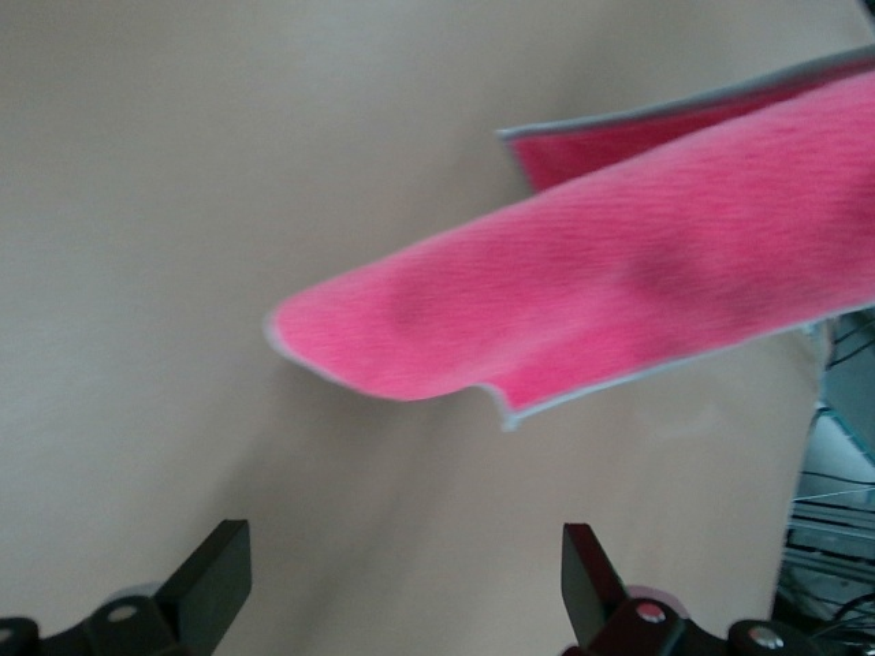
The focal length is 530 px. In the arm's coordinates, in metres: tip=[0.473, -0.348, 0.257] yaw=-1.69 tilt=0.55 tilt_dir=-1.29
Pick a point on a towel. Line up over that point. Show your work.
Towel: pixel (691, 228)
Where the gripper would land: (258, 456)
Offset right in the picture: about 0.132 m
Offset up in the picture: about 0.114 m
Picture right, in the arm's axes = (cos(yaw), sin(yaw)) = (cos(-1.69), sin(-1.69)) = (-0.119, -0.993)
Picture up, in the arm's axes = (-sin(yaw), cos(yaw)) = (0.993, -0.119)
Move = offset right * picture right + offset up * picture up = 0.132 * (-0.119, -0.993) + 0.114 * (0.993, -0.119) = (0.097, -0.145) m
New position = tip + move = (0.473, -0.348) + (0.097, -0.145) = (0.570, -0.493) m
Length of the move = sqrt(0.097^2 + (-0.145)^2) = 0.174 m
Lined up to begin with (within 0.02 m)? 0.174 >= 0.02, so no
